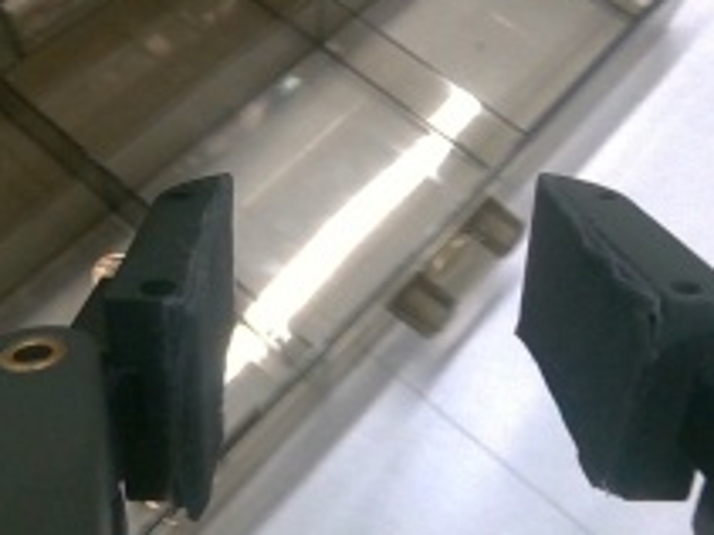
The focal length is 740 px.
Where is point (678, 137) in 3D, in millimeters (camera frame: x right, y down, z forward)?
(84, -34, 196)

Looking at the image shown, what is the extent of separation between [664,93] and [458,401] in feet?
0.356

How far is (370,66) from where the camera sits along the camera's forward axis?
20.1 centimetres

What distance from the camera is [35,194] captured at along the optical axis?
0.172m

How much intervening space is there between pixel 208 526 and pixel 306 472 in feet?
0.071

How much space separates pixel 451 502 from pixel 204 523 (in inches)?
1.92

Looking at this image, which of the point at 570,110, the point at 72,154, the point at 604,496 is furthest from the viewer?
the point at 570,110

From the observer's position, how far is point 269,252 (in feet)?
0.559

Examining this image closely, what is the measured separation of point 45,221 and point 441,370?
9.7cm

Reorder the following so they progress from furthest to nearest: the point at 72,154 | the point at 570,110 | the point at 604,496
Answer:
the point at 570,110, the point at 72,154, the point at 604,496

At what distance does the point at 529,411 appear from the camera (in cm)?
15.6

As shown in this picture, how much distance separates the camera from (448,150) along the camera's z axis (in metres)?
0.190

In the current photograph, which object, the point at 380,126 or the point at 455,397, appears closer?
the point at 455,397

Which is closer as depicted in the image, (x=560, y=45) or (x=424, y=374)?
(x=424, y=374)

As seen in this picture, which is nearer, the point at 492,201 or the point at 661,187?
the point at 492,201

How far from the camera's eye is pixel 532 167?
18.8 centimetres

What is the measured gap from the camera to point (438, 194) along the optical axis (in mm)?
182

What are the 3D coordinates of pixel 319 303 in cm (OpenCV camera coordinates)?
(-0.8, 0.8, 16.5)

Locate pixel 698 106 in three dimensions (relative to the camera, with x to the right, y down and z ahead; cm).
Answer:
(9.2, -4.3, 20.2)

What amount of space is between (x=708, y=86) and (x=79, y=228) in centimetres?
17.0

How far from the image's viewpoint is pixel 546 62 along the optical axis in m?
0.207

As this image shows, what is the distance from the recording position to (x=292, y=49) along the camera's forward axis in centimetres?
20.2
